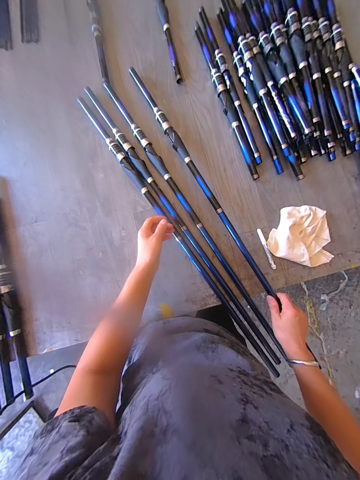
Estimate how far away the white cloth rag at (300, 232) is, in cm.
47.6
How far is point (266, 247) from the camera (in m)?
0.48
